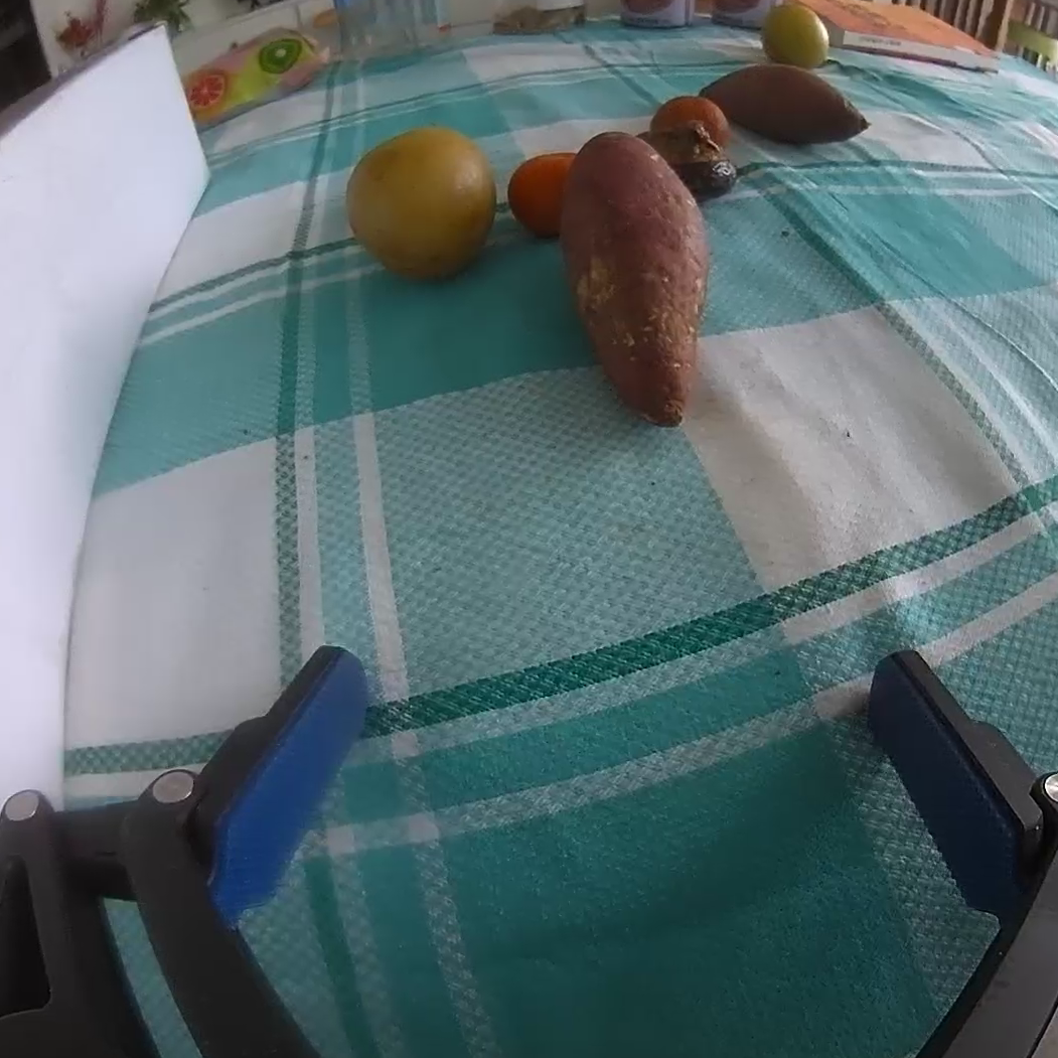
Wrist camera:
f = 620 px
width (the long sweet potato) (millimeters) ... 36
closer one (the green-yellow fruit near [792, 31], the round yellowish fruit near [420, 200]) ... round yellowish fruit
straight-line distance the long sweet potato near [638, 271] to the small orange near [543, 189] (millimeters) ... 68
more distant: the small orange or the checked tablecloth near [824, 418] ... small orange
